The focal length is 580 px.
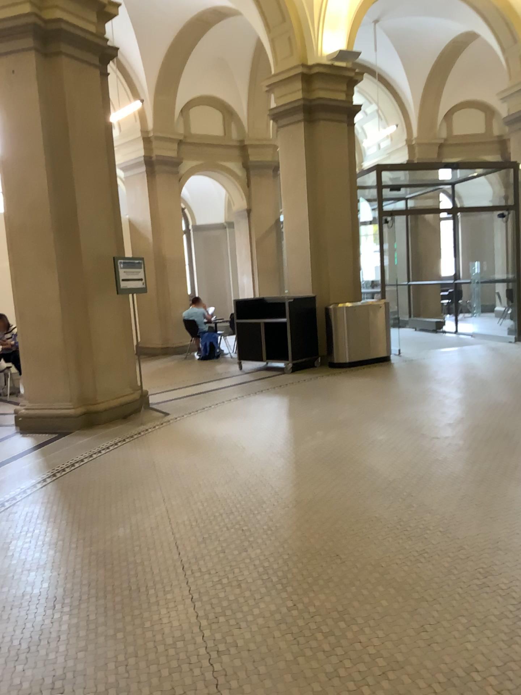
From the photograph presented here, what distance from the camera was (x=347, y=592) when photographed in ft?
8.71

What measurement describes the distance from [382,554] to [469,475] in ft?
4.18

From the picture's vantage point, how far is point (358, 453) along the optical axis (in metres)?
4.59

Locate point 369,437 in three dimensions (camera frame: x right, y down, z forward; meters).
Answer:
(0.92, 0.79, 4.98)

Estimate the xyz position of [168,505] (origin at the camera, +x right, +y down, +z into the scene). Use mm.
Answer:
(-619, 1057, 3844)

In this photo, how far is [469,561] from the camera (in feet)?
9.35

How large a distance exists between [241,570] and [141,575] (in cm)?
51

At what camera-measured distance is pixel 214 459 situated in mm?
4770

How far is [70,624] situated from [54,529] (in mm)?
1112

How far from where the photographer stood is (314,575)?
111 inches

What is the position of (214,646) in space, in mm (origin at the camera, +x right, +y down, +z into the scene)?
(-190, 1210, 2334)

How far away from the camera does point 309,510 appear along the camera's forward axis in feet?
11.8

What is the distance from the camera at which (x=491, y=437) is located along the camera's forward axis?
15.4 feet

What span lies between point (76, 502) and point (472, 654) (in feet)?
9.02

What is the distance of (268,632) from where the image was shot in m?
2.40

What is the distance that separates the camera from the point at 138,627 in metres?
2.50
